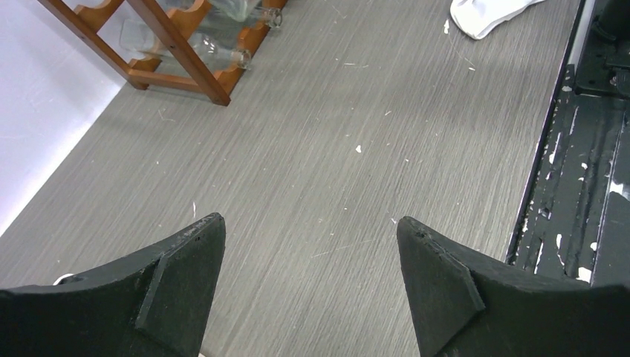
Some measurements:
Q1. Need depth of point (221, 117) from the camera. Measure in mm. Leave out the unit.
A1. 513

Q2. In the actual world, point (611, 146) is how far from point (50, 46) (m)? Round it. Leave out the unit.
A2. 0.81

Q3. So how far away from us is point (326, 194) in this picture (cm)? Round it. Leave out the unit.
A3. 40

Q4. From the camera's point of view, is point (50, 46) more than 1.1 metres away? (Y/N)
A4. N

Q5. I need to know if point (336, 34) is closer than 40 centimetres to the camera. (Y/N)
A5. N

